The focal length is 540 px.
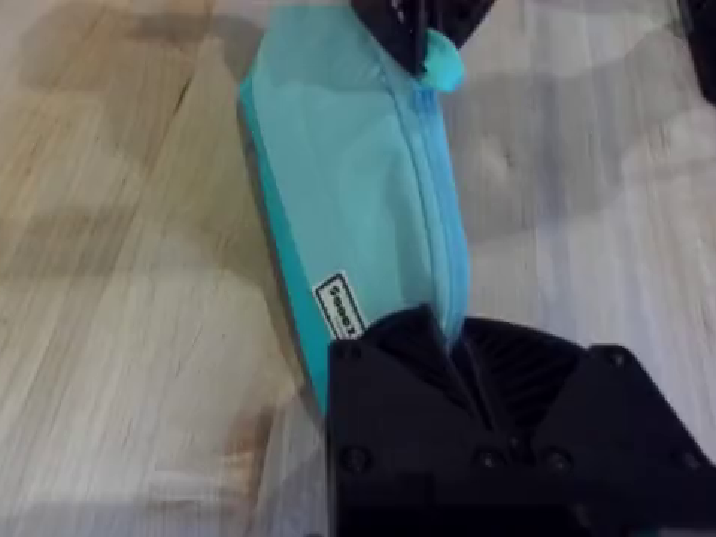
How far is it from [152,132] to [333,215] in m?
0.141

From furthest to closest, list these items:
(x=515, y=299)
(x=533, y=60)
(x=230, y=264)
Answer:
1. (x=533, y=60)
2. (x=515, y=299)
3. (x=230, y=264)

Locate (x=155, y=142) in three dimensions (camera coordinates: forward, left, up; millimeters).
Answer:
(297, 113, 70)

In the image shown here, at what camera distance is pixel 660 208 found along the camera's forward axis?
38.1 centimetres

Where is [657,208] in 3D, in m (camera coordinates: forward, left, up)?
(0.380, -0.199, 0.040)

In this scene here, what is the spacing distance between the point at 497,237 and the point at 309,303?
0.473 ft

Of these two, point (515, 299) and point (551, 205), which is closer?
point (515, 299)

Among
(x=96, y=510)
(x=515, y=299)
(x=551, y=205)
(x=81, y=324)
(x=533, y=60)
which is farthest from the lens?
(x=533, y=60)

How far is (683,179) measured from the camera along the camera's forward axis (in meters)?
0.400

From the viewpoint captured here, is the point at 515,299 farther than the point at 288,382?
Yes

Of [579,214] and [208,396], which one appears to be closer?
[208,396]

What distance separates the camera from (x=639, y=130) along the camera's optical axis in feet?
1.347

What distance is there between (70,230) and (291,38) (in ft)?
0.467

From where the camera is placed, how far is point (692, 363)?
0.330m

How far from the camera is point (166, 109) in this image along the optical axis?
12.16 inches

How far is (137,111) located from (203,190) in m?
0.063

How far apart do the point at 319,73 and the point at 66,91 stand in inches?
6.46

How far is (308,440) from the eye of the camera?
25.0 centimetres

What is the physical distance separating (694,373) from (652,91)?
0.226 metres

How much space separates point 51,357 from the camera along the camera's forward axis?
23.4 cm

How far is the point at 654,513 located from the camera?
0.316 ft

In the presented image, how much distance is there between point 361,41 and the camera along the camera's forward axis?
0.714 feet

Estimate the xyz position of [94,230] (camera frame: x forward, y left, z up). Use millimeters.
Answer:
(266, 133, 19)
